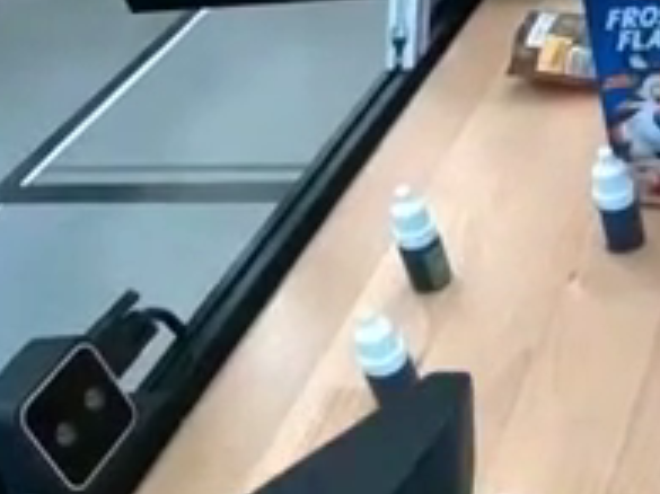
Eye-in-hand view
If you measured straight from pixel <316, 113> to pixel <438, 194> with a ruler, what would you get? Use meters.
2.014

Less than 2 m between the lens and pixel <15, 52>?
no

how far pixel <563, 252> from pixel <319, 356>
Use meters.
0.115

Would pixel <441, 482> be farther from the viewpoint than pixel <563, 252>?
no

